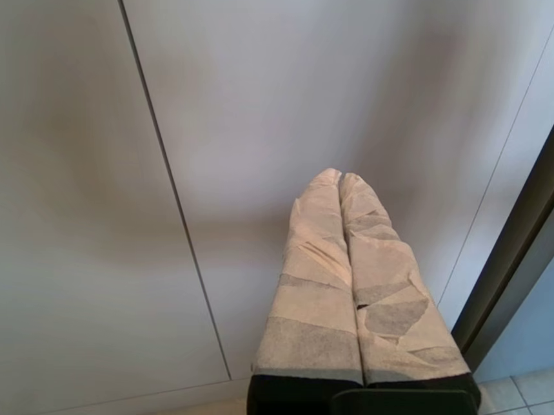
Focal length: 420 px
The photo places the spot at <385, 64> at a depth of 0.45 metres.
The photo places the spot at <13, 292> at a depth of 0.58 metres.
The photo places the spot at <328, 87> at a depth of 0.45 metres.
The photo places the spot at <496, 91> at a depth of 0.50 metres.
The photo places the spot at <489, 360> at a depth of 0.92 metres.
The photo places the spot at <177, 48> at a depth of 0.39 metres.
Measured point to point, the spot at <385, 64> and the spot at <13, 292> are 0.56 metres apart.
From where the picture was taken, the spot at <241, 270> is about 0.65 metres away.
